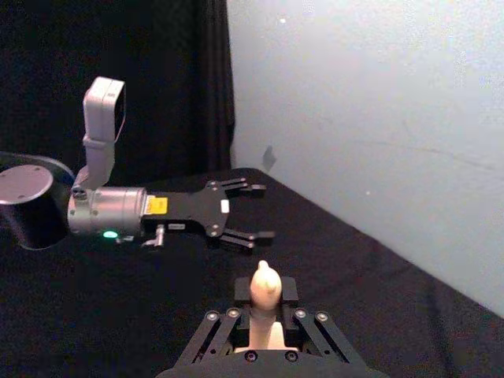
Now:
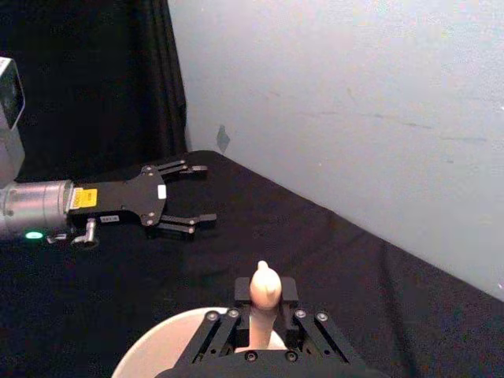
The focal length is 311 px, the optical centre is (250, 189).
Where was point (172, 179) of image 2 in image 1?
[232, 195]
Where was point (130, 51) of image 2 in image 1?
[189, 71]
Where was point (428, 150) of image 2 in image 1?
[485, 189]
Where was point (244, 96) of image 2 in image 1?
[295, 120]
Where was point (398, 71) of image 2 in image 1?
[459, 109]
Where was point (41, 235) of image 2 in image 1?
[116, 234]
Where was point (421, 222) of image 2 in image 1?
[474, 260]
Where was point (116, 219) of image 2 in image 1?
[182, 227]
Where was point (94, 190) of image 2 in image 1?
[165, 199]
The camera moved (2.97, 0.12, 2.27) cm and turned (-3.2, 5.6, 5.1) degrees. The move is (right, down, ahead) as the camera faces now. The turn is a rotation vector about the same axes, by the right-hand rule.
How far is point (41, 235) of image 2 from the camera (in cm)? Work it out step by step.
Same point in image 1: (116, 234)
Lens distortion: small
Without the rotation = (116, 234) rotated by (3.2, -5.6, -5.1) degrees = (84, 232)
Parallax in x = 84 − 41 = 43 px
Pixels from centre = 84 − 250 = -166 px
Depth = (focal length × move right − pixels from centre × move ahead) ÷ parallax = (311 × 2.97 − (-166) × 2.27) ÷ 43 = (923.67 − (-376.82)) ÷ 43 = 1300.49 ÷ 43 = 30.2 cm
